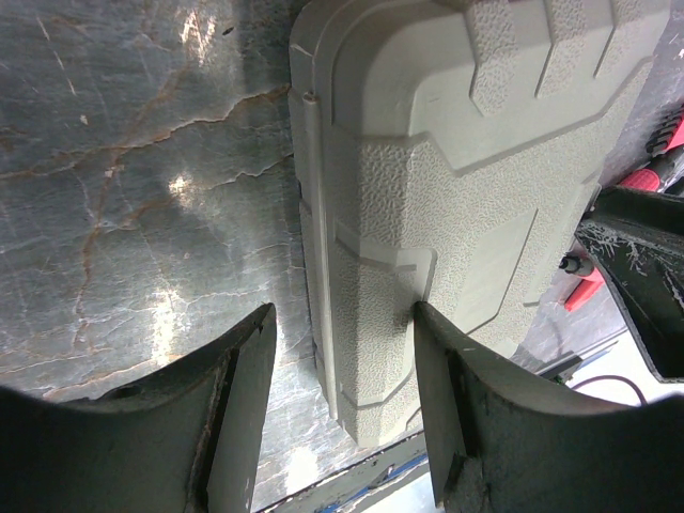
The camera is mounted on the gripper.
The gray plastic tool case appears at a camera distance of ten centimetres.
